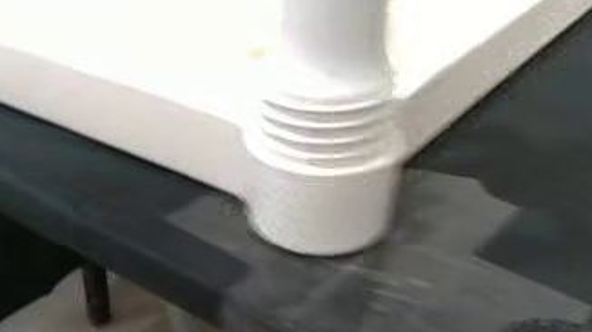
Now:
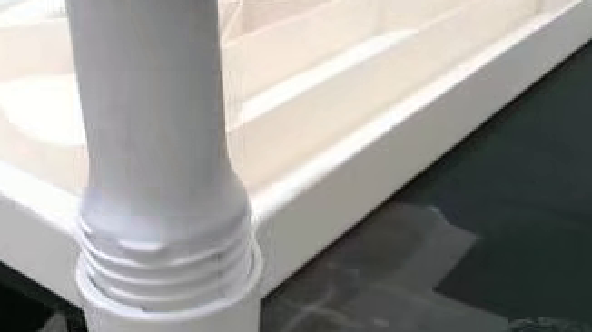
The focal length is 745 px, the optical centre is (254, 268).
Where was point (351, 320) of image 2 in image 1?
[390, 280]
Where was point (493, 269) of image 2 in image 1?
[533, 238]
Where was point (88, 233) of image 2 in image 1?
moved
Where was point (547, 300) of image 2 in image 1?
[588, 269]
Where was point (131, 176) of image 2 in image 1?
moved
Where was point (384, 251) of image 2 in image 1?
[423, 216]
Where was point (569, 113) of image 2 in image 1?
out of view
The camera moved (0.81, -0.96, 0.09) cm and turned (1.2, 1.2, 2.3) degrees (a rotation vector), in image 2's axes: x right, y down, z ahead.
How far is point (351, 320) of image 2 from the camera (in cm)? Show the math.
Same point in image 1: (390, 280)
Lens distortion: small
Without the rotation = (390, 280) rotated by (-1.2, -1.2, -2.3) degrees = (375, 290)
Disparity in y = 290 - 320 = -30 px
Pixels from centre = 290 - 268 = 22 px
Depth = (focal length * move down - pixels from centre * move ahead) / disparity = (745 * (-0.96) - 22 * 0.09) / (-30) = (-715.2 - 1.98) / (-30) = -717.18 / (-30) = 23.9 cm
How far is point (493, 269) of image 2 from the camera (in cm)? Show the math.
Same point in image 1: (533, 238)
Lens distortion: small
Without the rotation = (533, 238) rotated by (-1.2, -1.2, -2.3) degrees = (514, 243)
Disparity in y = 243 - 269 = -26 px
Pixels from centre = 243 - 268 = -25 px
Depth = (focal length * move down - pixels from centre * move ahead) / disparity = (745 * (-0.96) - (-25) * 0.09) / (-26) = (-715.2 - (-2.25)) / (-26) = -712.95 / (-26) = 27.4 cm
